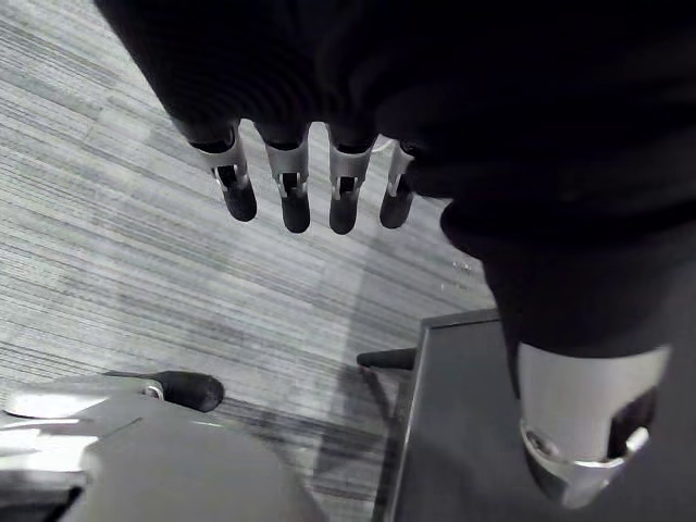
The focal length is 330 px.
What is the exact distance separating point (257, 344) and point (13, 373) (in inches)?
12.87

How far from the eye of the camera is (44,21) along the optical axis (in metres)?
0.527

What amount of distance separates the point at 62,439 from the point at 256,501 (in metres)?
0.093

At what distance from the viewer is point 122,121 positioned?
1.816ft

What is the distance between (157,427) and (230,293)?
440 millimetres

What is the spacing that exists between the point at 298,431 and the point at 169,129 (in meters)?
0.586

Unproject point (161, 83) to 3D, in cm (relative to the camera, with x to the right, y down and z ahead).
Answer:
(-4.0, -3.8, 6.6)

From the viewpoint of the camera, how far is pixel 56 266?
483mm

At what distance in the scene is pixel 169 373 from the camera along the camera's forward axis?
51.2cm

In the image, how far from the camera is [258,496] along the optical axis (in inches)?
5.05

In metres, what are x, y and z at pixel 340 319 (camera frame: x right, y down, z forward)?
(-0.033, 0.098, 0.661)

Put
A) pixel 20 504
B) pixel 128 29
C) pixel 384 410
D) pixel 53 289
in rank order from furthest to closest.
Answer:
pixel 384 410 → pixel 53 289 → pixel 20 504 → pixel 128 29

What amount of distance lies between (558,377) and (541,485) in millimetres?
52

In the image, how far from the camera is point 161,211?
556 mm

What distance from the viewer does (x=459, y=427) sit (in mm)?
334

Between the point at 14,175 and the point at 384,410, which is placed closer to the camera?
the point at 14,175

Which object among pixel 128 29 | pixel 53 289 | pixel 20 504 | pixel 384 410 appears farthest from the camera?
pixel 384 410

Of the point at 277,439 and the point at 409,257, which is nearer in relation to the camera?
the point at 277,439

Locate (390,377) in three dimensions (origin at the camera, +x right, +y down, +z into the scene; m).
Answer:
(0.071, 0.225, 0.687)

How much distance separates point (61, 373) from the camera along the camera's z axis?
18.29 inches

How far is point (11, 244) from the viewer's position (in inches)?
18.29

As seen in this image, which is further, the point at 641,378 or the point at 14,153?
the point at 14,153

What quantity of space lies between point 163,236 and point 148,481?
521mm
